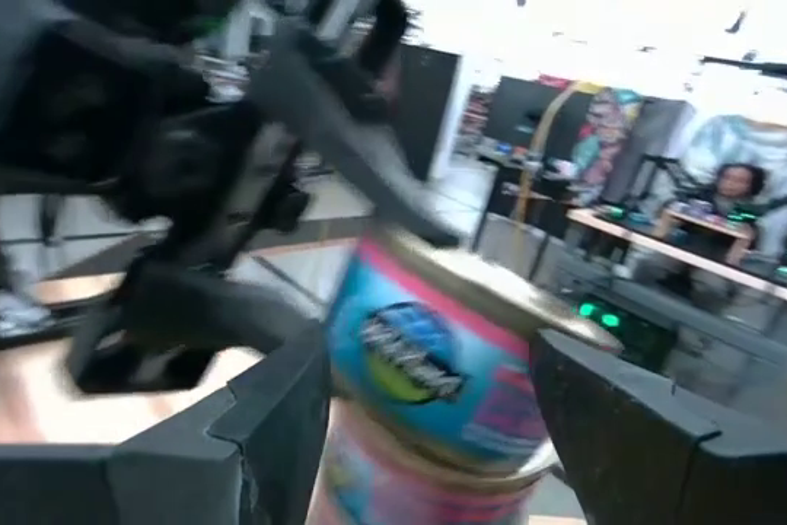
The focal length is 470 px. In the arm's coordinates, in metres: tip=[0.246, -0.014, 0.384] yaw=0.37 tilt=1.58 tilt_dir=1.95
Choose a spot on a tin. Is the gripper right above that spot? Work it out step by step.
Tin: pixel (436, 318)
Spot straight below the gripper: (426, 397)
Offset right in the image ~ -0.002 m
Offset up in the image ~ 0.007 m
Image right, in the arm's axes = (cos(yaw), sin(yaw)) = (cos(0.37), sin(0.37)) = (0.932, 0.362)
Image up, in the arm's axes = (-sin(yaw), cos(yaw)) = (-0.362, 0.932)
Move = offset right * image right + offset up * image up = -0.002 * (0.932, 0.362) + 0.007 * (-0.362, 0.932) = (-0.004, 0.006) m
New position = tip + move = (0.246, -0.014) + (-0.004, 0.006) = (0.242, -0.008) m
Length of the move = sqrt((-0.004)**2 + 0.006**2) = 0.007 m
Lined up (within 0.02 m)? 0.007 < 0.02, so yes
